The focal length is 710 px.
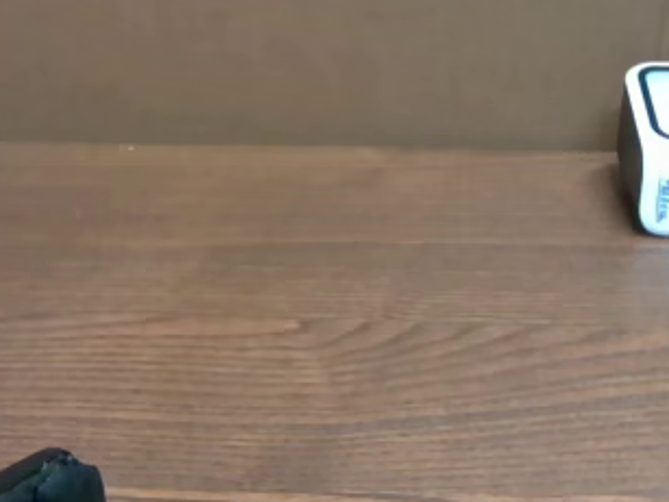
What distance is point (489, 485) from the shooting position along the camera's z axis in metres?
0.302

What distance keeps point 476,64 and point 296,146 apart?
0.601ft

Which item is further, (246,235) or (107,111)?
(107,111)

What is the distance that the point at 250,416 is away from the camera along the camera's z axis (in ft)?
1.153

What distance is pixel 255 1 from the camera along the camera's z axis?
24.01 inches

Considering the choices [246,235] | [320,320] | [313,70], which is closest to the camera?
[320,320]

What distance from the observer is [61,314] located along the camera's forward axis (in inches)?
17.17

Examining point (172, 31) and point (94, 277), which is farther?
point (172, 31)

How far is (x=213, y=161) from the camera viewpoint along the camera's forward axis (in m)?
0.617

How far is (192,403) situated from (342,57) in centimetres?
36.3

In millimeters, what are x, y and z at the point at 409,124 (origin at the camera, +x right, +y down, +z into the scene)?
(70, -115, 639)

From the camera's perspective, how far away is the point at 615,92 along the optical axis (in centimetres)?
58.3

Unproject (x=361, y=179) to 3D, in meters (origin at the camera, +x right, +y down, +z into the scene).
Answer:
(0.024, -0.058, 0.573)

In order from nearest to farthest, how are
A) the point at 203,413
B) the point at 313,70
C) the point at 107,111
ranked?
the point at 203,413
the point at 313,70
the point at 107,111

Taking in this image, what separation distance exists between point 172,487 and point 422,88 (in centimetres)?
41.7

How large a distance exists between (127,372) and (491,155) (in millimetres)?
354

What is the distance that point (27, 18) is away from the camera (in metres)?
0.662

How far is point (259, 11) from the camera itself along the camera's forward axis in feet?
2.014

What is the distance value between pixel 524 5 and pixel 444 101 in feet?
0.351

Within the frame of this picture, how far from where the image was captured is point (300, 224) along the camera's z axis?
51.4cm

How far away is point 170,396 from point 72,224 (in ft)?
0.706

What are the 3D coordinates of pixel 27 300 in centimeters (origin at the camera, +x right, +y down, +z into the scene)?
(-18.3, 3.0, 45.2)

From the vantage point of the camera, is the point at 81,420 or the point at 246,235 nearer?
the point at 81,420
